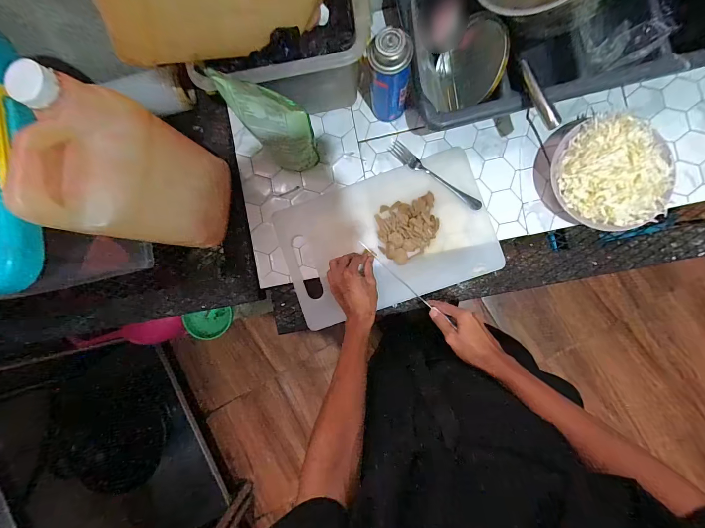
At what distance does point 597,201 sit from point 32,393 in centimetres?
142.4

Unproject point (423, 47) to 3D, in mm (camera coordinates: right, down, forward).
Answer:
(128, -388, 564)

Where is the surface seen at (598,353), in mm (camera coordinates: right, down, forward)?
(1002, 364, 1280)

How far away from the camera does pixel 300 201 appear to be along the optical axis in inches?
25.06

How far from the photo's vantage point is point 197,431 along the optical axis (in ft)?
4.395

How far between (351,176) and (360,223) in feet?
0.326

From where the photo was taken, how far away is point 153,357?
1252 mm

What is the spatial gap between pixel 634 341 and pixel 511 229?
3.752 feet

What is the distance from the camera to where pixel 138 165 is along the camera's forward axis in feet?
1.362

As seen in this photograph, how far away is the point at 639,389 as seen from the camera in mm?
1265

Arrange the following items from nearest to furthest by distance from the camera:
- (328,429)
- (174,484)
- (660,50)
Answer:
(328,429), (660,50), (174,484)

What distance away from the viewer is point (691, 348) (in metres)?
1.255

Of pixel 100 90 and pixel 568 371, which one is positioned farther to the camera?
pixel 568 371

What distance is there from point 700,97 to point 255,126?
78.9 centimetres

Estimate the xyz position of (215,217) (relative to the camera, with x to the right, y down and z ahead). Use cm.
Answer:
(-25.3, -8.7, 58.3)

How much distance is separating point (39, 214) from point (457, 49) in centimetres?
65.5

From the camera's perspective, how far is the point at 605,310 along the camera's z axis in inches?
50.03

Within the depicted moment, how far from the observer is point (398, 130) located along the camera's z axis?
62.6 centimetres

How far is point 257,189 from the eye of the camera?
2.100 ft

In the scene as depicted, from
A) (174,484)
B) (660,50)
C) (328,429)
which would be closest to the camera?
(328,429)

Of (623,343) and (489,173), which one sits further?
(623,343)

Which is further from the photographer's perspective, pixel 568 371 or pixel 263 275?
pixel 568 371

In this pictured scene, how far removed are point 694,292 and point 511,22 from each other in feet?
4.701
